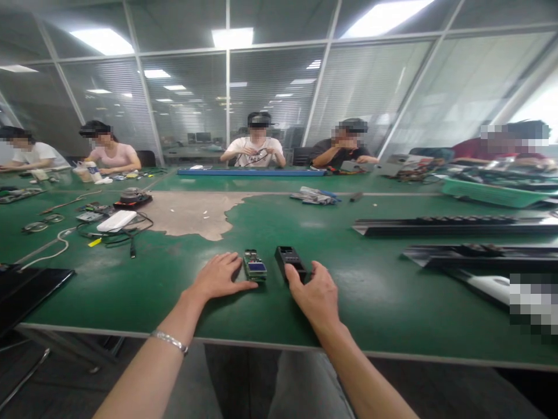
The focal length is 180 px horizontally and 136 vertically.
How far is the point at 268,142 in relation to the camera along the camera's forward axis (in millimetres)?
1774

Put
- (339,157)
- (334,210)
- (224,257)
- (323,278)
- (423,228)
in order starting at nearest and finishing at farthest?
(323,278), (224,257), (423,228), (334,210), (339,157)

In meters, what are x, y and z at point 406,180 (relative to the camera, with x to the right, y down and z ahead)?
(0.805, -0.261, 1.553)

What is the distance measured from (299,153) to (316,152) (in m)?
0.52

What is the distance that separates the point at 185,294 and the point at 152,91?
28.212ft

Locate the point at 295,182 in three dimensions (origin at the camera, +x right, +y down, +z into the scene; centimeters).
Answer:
(12.7, -30.9, 171.1)

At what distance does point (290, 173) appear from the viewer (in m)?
1.54

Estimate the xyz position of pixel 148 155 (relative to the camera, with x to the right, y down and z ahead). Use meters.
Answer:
(-1.505, -0.870, 1.788)

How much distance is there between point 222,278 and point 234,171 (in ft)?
4.11

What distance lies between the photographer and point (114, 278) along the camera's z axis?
331 millimetres

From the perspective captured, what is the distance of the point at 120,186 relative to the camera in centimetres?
102.0

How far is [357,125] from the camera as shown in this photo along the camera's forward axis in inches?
77.12

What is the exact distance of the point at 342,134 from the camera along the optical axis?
1.85m

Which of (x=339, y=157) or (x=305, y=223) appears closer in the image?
(x=305, y=223)

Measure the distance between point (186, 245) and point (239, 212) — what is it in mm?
322

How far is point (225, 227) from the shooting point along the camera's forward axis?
2.072ft

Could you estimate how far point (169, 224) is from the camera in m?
0.59

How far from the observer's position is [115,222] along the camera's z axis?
500mm

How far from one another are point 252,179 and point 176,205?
962mm

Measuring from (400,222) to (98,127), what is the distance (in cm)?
221.4

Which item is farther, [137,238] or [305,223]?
[305,223]

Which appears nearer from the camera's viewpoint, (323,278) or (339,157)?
(323,278)

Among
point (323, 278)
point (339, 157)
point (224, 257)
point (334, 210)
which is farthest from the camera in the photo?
point (339, 157)
